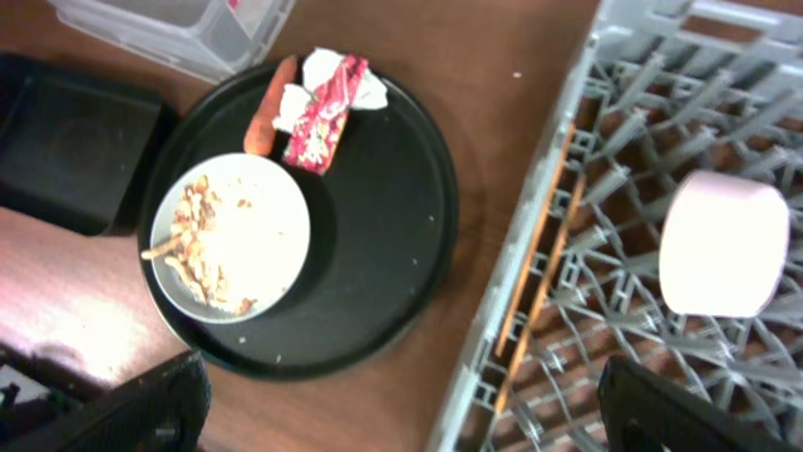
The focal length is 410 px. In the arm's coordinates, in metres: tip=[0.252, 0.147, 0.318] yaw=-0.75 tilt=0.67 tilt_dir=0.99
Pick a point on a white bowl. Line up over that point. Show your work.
White bowl: at (280, 196)
Where the gripper would land: (443, 333)
Offset right in the picture ≈ -0.176 m
Offset up in the picture ≈ 0.146 m
Picture right, in the arm's axes = (cos(yaw), sin(yaw)) = (cos(-0.75), sin(-0.75)) = (0.732, -0.682)
Picture up, in the arm's axes = (-sin(yaw), cos(yaw)) = (0.682, 0.732)
Move = offset right · picture right + offset up · picture up = -0.176 · (0.732, -0.682) + 0.146 · (0.682, 0.732) = (-0.029, 0.227) m
Target = tip + move = (0.252, 0.147) + (-0.029, 0.227) = (0.223, 0.374) m
Distance to move = √((-0.029)² + 0.227²) = 0.229 m
Lined up to begin with (within 0.02 m)? 0.229 ≥ 0.02, so no
